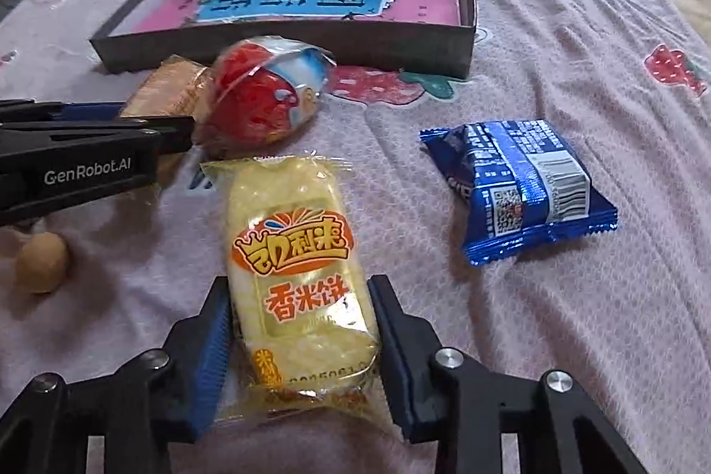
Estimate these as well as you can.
will need to grip the yellow packet seen at x=305, y=315, how wide is it
a) 2.0 centimetres b) 3.7 centimetres
b) 3.7 centimetres
From this vantage point, how far off is the yellow packet seen at x=305, y=315?
a) 6.7 centimetres b) 9.6 centimetres
b) 9.6 centimetres
So how far away from us is the blue snack packet seen at x=525, y=184 in this picture?
a) 8.6 centimetres b) 12.2 centimetres c) 17.3 centimetres
b) 12.2 centimetres
Determine the distance from the yellow packet seen at x=305, y=315 to the blue snack packet seen at x=525, y=184.
a) 9.1 centimetres b) 18.3 centimetres
a) 9.1 centimetres
